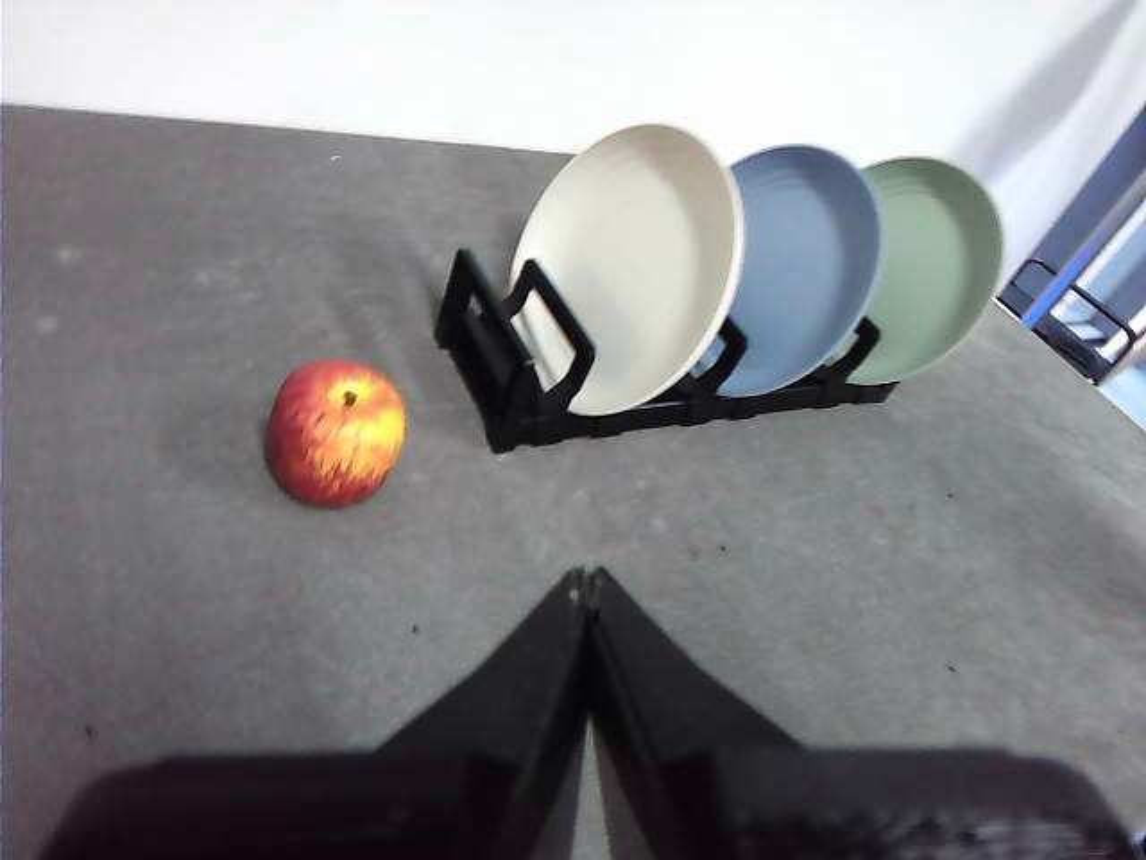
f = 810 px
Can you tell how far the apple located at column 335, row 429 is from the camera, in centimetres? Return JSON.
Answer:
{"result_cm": 42.0}
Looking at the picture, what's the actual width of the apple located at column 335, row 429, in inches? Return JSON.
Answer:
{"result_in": 2.7}
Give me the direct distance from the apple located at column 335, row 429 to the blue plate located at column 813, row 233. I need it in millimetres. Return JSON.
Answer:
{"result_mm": 391}
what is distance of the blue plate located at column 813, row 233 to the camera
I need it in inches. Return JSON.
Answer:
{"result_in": 24.4}
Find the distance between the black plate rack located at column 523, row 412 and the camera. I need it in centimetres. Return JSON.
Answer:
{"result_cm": 52.9}
